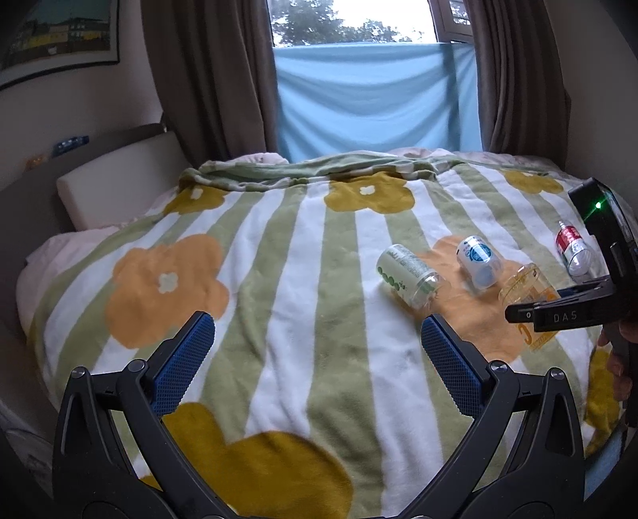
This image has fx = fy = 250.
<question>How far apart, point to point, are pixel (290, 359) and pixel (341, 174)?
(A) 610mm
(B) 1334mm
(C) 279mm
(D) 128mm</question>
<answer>A</answer>
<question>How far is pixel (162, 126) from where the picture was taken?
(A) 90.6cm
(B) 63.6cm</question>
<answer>A</answer>
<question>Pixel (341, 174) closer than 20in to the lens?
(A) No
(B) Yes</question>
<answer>A</answer>
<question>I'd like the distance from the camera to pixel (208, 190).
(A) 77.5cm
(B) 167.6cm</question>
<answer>A</answer>
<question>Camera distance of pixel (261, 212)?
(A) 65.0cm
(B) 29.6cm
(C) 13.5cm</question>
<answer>A</answer>
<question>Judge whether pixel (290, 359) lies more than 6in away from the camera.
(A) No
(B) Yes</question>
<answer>B</answer>
